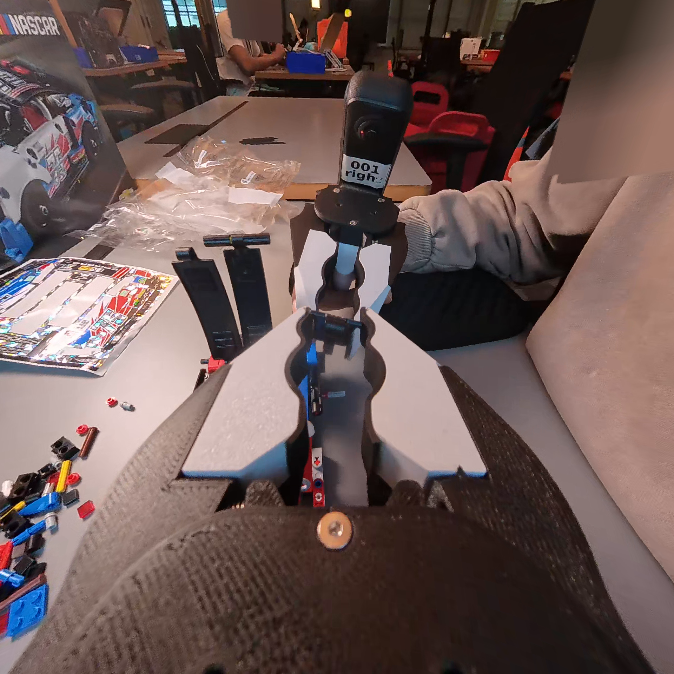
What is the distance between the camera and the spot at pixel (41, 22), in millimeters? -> I'd estimate 370 mm.
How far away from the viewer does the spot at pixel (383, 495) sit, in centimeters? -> Looks like 20.9 cm.
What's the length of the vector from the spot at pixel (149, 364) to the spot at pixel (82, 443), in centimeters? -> 8.4 cm or so.
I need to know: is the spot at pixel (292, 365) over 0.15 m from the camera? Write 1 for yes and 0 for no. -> 0
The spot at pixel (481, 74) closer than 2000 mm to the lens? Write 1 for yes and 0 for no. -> 0
